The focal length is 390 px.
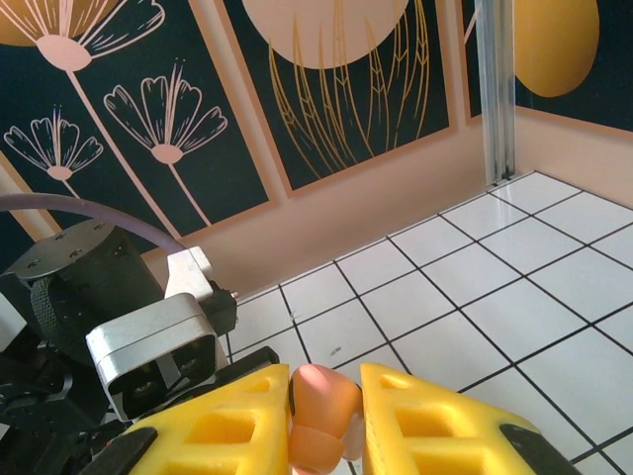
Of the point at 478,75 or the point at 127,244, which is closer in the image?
the point at 127,244

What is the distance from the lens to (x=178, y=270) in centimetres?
17.6

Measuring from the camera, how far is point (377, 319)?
1.727 ft

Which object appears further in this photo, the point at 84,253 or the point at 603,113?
the point at 603,113

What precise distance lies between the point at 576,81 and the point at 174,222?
637 mm

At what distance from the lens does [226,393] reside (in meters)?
0.075

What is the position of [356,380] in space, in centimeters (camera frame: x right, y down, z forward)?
(4.7, 16.3, 45.8)

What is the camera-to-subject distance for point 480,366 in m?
0.425

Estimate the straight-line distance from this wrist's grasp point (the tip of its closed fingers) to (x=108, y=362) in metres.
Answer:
0.083

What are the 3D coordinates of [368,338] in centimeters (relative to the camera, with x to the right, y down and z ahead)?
(6.7, 12.5, 50.2)

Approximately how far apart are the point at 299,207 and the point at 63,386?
0.487m

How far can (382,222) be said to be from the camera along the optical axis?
0.744 m

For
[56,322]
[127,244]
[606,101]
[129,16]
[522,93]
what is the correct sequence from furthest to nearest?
[522,93] > [606,101] > [129,16] > [127,244] > [56,322]

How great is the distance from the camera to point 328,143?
0.651 metres

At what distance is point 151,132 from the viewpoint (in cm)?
56.2

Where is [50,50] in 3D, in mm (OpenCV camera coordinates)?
(-332, -238, 484)

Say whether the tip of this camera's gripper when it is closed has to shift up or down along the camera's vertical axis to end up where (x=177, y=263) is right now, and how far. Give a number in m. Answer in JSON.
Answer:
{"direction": "up", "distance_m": 0.024}

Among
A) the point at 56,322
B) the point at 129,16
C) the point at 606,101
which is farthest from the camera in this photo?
the point at 606,101

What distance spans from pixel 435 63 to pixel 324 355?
499mm

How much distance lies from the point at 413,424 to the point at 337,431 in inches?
0.70

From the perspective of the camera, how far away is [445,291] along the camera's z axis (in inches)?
20.87

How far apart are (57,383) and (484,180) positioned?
0.758 metres

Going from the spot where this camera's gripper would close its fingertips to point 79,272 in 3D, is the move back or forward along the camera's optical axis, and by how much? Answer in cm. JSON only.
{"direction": "forward", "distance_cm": 10.9}

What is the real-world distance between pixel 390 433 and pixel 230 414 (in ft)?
0.094

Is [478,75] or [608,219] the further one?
[478,75]

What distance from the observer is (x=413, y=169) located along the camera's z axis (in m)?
0.720

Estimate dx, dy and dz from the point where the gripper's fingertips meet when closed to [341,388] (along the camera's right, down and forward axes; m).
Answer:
(0.003, -0.003, -0.009)
